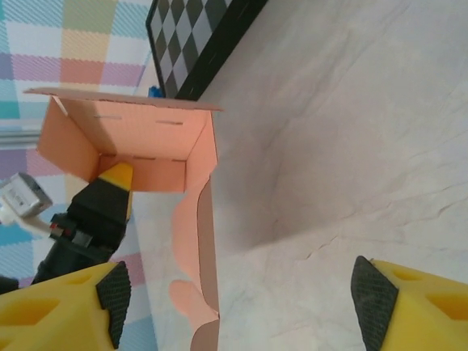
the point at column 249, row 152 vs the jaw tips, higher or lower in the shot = higher
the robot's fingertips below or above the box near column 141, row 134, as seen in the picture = below
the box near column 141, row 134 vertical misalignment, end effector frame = 3.5 cm down
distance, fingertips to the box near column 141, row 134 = 21.8 cm
